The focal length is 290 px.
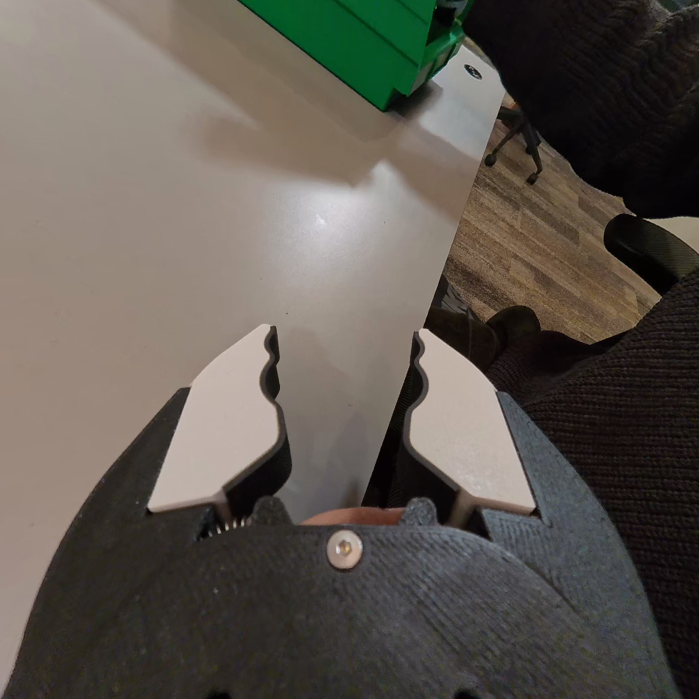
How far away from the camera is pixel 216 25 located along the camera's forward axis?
271mm

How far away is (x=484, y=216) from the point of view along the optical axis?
1.676 metres

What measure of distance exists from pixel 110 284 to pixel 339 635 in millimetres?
180

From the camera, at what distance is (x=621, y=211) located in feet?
8.278

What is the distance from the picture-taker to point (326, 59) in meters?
0.303

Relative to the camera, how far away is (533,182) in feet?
6.855

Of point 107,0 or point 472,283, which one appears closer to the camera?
point 107,0

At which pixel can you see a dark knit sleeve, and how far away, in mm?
(624, 397), 185 mm

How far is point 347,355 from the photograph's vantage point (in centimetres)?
18.5

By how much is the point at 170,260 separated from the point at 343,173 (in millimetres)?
165

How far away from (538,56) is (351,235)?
0.918ft

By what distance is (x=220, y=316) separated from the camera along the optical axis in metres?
0.165

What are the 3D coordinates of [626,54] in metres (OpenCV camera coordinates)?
(0.251, -0.268, 0.266)

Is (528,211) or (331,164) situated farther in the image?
(528,211)

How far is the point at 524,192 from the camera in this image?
1.983 m

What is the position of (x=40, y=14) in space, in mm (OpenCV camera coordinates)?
(-213, -232, 203)

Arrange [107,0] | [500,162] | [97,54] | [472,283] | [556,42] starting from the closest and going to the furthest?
1. [97,54]
2. [107,0]
3. [556,42]
4. [472,283]
5. [500,162]

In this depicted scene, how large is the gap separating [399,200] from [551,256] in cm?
194.8

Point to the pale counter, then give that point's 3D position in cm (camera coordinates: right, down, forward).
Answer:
[170,226], at (-10.7, -7.3, 17.6)
